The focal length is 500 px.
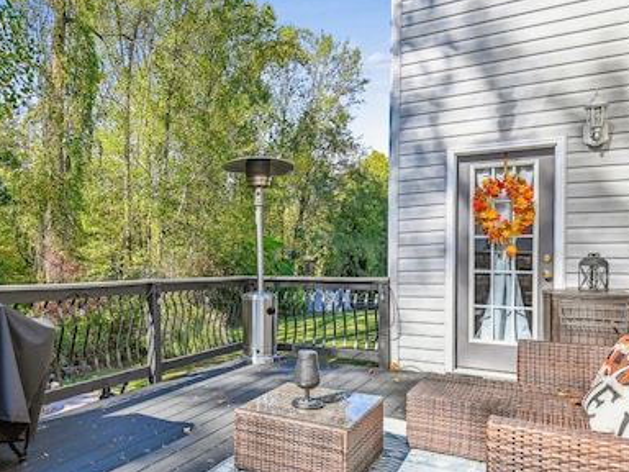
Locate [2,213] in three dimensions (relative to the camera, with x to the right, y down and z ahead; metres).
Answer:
(-5.59, -0.40, 8.35)

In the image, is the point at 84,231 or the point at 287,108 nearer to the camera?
the point at 84,231

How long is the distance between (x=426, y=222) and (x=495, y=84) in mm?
1322

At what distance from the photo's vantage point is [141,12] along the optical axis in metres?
8.21

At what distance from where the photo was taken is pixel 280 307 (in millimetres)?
7443

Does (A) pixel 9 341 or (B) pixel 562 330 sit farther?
(B) pixel 562 330

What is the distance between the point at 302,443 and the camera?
239 centimetres

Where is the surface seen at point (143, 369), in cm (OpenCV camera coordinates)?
(-154, 120, 429)

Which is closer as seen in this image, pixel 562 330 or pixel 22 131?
pixel 562 330

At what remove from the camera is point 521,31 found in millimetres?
4663

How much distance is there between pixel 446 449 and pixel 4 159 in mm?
8027

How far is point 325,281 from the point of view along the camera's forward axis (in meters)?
5.42

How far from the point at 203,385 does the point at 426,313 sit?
2.20 m

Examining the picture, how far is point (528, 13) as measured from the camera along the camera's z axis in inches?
183

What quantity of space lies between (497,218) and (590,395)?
94.5 inches

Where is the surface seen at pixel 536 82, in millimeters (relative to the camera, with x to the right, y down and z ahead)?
(1835, -1283, 4609)

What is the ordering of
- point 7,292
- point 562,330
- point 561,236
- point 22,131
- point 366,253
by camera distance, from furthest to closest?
point 366,253 > point 22,131 > point 561,236 > point 562,330 > point 7,292

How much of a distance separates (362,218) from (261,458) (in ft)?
37.3

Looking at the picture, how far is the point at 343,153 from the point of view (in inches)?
562

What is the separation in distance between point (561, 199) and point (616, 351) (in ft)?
6.89

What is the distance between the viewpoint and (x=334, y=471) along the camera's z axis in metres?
2.34

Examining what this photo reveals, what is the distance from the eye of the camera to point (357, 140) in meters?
14.4

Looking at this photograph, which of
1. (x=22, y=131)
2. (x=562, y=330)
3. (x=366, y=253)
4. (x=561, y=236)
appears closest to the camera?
(x=562, y=330)
